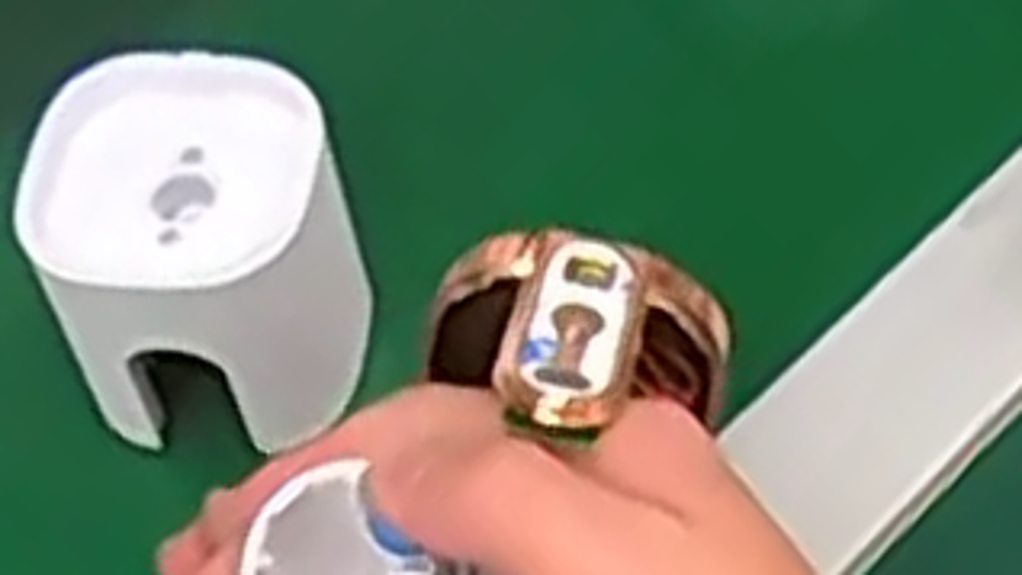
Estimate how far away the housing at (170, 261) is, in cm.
43.8
